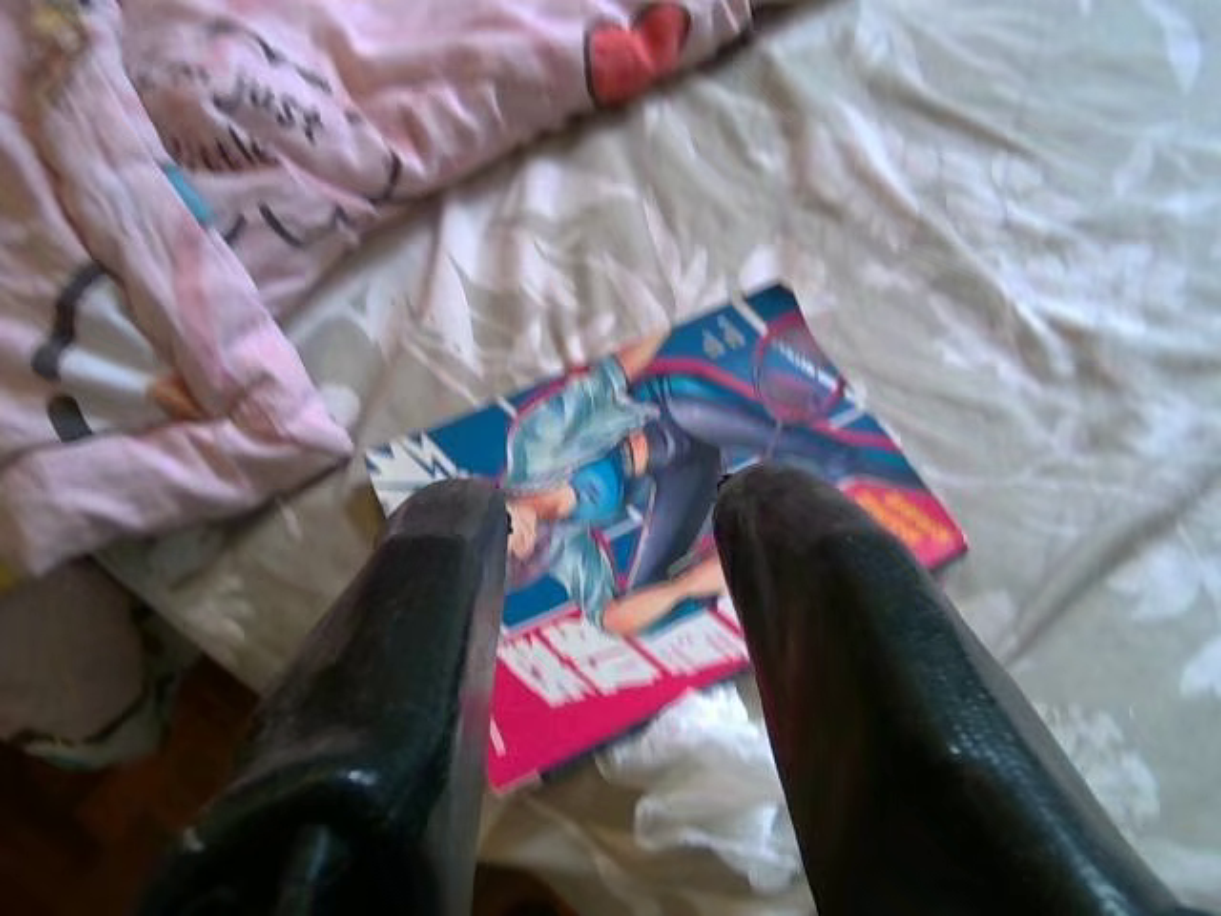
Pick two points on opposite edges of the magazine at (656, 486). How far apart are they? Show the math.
Actual size ≈ 14.8 cm
Endpoints: (604, 359), (732, 672)
Size in the image = √((732 − 604)² + (672 − 359)²) = 338 px
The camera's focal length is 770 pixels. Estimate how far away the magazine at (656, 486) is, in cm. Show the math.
Distance from the camera = focal length × actual size / size in the image = 770 × 14.8 / 338 = 33.7 cm
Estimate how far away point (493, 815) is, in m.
0.300
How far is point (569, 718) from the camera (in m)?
0.284
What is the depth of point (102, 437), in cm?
31.0
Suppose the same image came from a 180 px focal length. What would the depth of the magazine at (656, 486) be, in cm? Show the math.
Distance from the camera = focal length × actual size / size in the image = 180 × 14.8 / 338 = 7.9 cm
